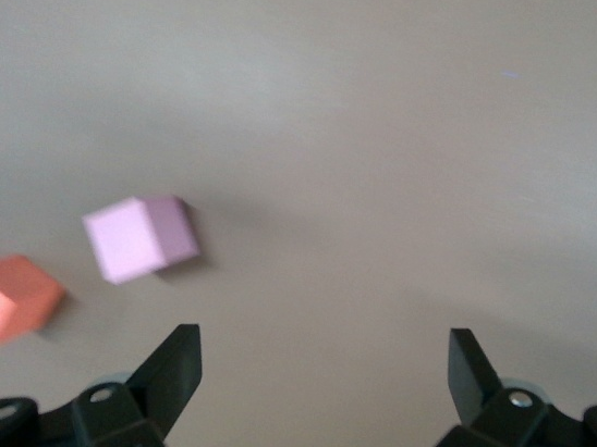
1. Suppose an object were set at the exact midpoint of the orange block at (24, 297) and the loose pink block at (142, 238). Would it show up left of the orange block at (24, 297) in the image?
No.
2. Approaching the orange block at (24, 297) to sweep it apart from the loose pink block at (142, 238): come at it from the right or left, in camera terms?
Right.
